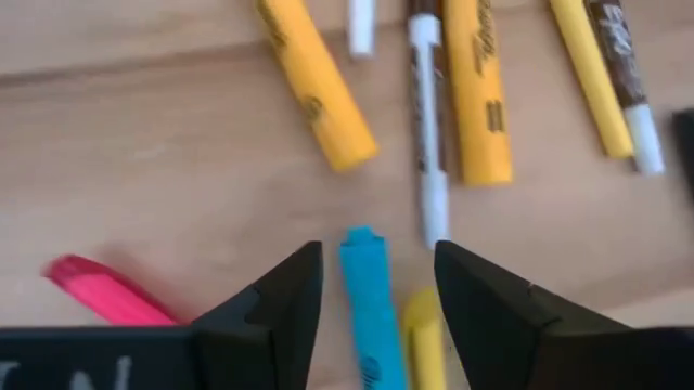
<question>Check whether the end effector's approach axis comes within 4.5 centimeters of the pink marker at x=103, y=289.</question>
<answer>No.</answer>
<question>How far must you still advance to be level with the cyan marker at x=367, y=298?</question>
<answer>1.2 centimeters.</answer>
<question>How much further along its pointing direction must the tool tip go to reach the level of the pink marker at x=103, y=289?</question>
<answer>0.6 centimeters.</answer>
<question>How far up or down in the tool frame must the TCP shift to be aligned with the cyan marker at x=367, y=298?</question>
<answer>2.4 centimeters down.</answer>
